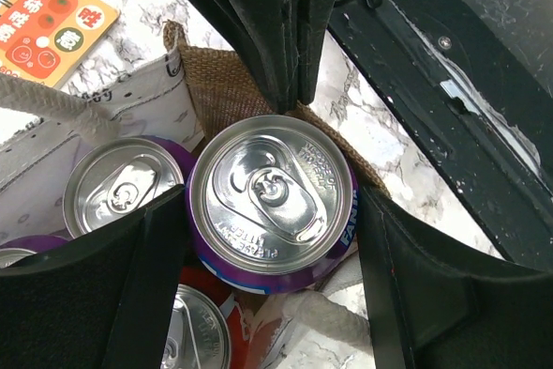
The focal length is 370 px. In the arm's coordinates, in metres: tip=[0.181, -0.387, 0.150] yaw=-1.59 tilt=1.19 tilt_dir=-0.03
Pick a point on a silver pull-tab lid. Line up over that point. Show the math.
Silver pull-tab lid: at (270, 190)
Spot straight below the gripper: (273, 194)
Offset right in the picture ≈ -0.001 m
Offset up in the picture ≈ -0.005 m
Picture right, in the arm's axes = (cos(yaw), sin(yaw)) = (cos(-1.59), sin(-1.59)) = (-0.019, -1.000)
Picture up, in the arm's axes = (-sin(yaw), cos(yaw)) = (1.000, -0.019)
Move = offset right · picture right + offset up · picture up = -0.001 · (-0.019, -1.000) + (-0.005) · (1.000, -0.019) = (-0.005, 0.001) m
Goal = tip + move = (0.181, -0.387) + (-0.005, 0.001) = (0.176, -0.386) m
Length of the move = √((-0.005)² + 0.001²) = 0.005 m
Lined up before the move (within 0.02 m)? 0.005 < 0.02, so yes
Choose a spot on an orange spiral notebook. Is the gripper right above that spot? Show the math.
Orange spiral notebook: at (49, 22)
Spot straight below the gripper: (273, 194)
Offset right in the picture ≈ -0.185 m
Offset up in the picture ≈ 0.162 m
Picture right, in the arm's axes = (cos(yaw), sin(yaw)) = (cos(-1.59), sin(-1.59)) = (-0.019, -1.000)
Picture up, in the arm's axes = (-sin(yaw), cos(yaw)) = (1.000, -0.019)
Move = offset right · picture right + offset up · picture up = -0.185 · (-0.019, -1.000) + 0.162 · (1.000, -0.019) = (0.166, 0.182) m
Goal = tip + move = (0.181, -0.387) + (0.166, 0.182) = (0.347, -0.205) m
Length of the move = √(0.166² + 0.182²) = 0.246 m
Lined up (within 0.02 m)? 0.246 ≥ 0.02, so no
